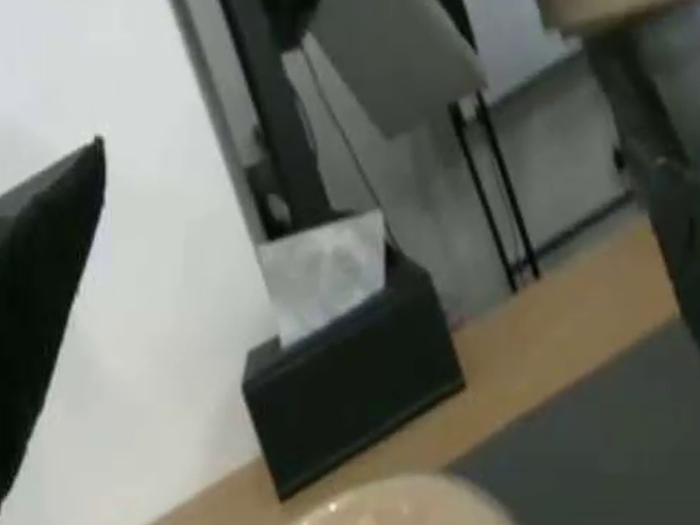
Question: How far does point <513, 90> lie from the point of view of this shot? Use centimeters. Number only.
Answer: 285.9

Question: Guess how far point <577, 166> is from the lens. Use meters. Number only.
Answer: 2.974

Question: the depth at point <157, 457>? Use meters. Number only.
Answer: 0.832

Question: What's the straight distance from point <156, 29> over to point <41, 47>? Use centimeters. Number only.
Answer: 13.3

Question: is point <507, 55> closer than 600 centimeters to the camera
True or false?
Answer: True

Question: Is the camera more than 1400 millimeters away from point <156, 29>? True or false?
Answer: False

